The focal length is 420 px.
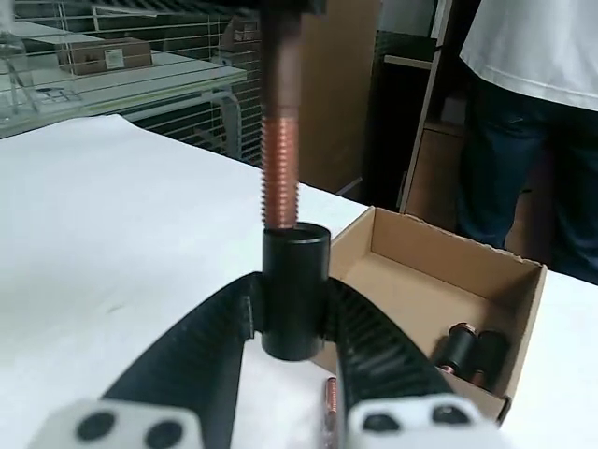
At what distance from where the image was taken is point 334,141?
5.138 feet

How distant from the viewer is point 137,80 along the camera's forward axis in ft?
3.330

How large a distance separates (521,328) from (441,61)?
105.3 cm

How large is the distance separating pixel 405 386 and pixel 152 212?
42.5cm

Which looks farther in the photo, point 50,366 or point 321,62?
point 321,62

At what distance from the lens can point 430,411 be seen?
7.8 centimetres

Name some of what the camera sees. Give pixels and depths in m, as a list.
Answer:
- upright black sleeve (296,282): 0.124 m
- loose bolt (329,412): 0.269 m

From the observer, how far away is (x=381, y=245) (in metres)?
0.423

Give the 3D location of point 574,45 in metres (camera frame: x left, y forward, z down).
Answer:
(-0.493, 0.774, -0.330)

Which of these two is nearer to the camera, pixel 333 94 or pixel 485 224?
pixel 485 224

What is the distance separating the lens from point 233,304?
12.0 centimetres

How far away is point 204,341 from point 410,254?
332mm

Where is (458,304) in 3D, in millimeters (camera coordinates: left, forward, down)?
(-135, 375, 71)

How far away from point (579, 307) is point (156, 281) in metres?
0.383

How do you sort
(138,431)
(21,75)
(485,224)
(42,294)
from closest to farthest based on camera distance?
(138,431)
(42,294)
(21,75)
(485,224)

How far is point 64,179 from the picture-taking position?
513 mm

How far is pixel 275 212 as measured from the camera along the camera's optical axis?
126 millimetres

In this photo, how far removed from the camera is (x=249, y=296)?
0.127m
